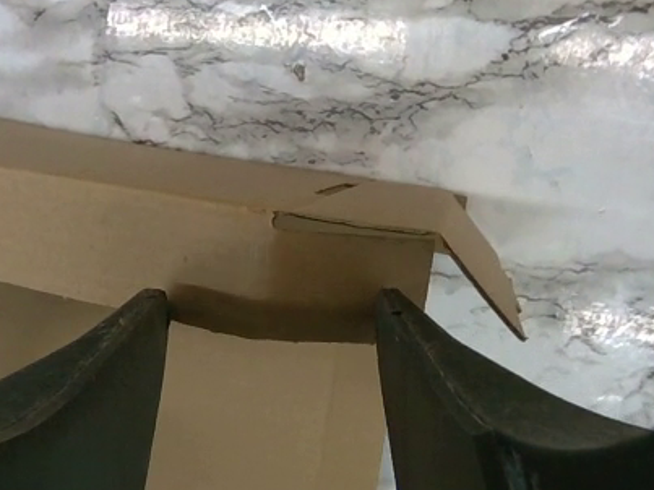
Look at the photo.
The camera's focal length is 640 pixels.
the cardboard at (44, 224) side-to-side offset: left: 57 millimeters
